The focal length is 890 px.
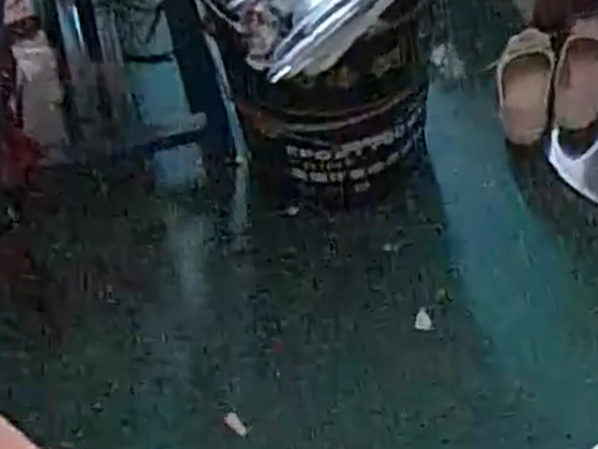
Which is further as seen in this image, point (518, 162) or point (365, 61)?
point (518, 162)

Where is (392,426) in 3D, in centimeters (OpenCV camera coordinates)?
(14.4, 30.5, 132.8)

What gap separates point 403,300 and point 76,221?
0.474 meters

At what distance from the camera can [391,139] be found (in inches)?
44.08

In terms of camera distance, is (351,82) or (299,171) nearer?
(351,82)

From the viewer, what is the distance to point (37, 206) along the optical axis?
4.211 feet

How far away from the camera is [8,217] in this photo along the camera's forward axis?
51.21 inches

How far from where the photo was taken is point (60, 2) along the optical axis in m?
1.432

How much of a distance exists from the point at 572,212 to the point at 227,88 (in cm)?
52.5

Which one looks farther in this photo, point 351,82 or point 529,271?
point 529,271

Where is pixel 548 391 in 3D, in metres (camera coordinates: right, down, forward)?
(0.364, 0.243, 1.255)

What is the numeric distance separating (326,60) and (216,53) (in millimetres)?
184

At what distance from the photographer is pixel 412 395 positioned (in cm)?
131.9

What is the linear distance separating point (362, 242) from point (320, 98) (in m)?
0.265

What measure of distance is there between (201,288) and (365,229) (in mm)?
245

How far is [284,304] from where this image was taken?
1320 mm

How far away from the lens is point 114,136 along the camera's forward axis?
130.9 cm

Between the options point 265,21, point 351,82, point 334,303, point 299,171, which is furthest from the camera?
point 334,303

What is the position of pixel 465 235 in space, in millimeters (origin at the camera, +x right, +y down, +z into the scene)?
(249, 16, 1294)

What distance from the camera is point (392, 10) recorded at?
3.143ft

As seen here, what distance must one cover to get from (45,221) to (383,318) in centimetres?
49.7

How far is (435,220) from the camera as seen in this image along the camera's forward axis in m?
1.211

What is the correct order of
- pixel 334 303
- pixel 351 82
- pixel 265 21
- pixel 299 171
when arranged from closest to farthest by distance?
pixel 265 21 < pixel 351 82 < pixel 299 171 < pixel 334 303
